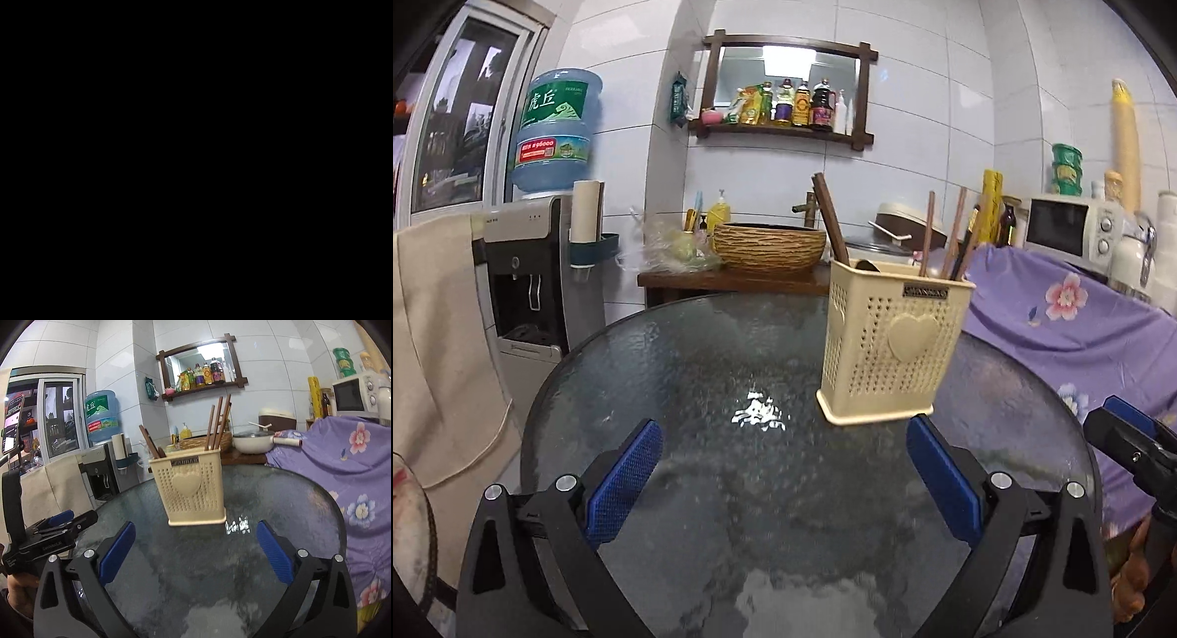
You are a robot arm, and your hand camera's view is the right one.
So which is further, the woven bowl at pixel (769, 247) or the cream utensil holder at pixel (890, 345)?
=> woven bowl
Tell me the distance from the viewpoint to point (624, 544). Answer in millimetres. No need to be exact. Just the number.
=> 139
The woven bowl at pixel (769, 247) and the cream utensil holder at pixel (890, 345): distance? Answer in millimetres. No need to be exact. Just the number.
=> 663
